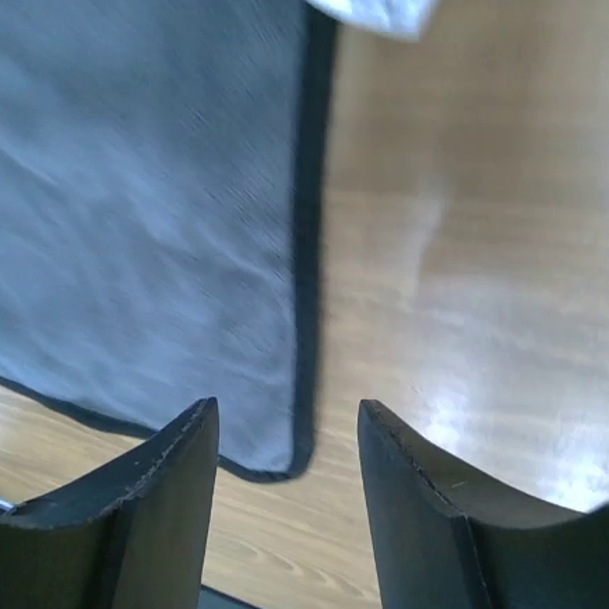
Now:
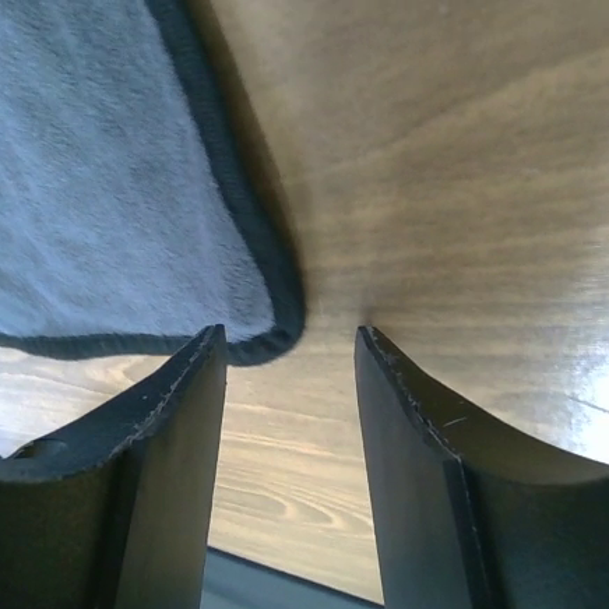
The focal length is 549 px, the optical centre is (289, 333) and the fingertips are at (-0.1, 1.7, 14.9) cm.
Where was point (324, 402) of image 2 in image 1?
[328, 505]
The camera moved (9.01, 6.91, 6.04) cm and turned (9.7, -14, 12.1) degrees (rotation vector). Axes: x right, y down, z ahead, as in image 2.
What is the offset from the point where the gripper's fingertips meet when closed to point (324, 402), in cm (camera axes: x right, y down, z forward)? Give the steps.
Same point in image 1: (328, 505)
Lens distortion: small
Corrected for the turn = (328, 505) rotated by (-9.7, 14, -12.1) degrees = (527, 598)
Parallax in x = 527 − 324 = 203 px
Pixels from centre = 527 − 289 = 238 px
Depth = (focal length × move right − pixels from centre × move ahead) / parallax = (549 × 9.01 − 238 × 6.04) / 203 = (4946.49 − 1437.52) / 203 = 3508.97 / 203 = 17.3 cm
Right of the camera = (x − centre x) × depth / focal length = (324 − 289) × 17.3 / 549 = 1.1 cm
Down from the camera = (y − centre y) × depth / focal length = (402 − 333) × 17.3 / 549 = 2.2 cm
Offset = (right, down, depth) − fingertips = (1.1, 2.2, 17.3) − (-0.1, 1.7, 14.9) = (1.2, 0.5, 2.4) cm
Between the fingers? no
